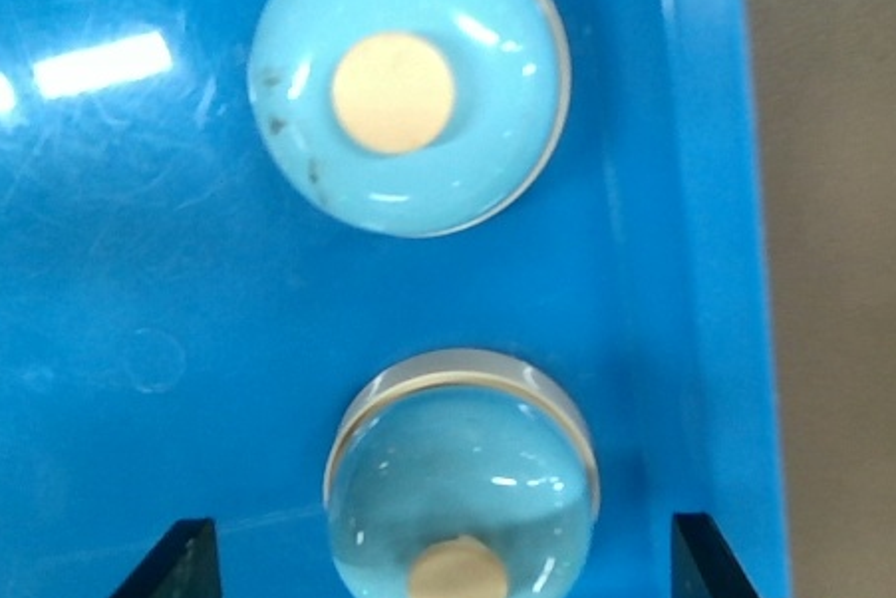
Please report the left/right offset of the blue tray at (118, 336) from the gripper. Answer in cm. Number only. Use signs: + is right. -7.8
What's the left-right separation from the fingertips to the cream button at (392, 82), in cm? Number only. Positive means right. -0.6
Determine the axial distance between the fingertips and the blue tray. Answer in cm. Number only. 2.3
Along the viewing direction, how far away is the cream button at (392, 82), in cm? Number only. 12.4
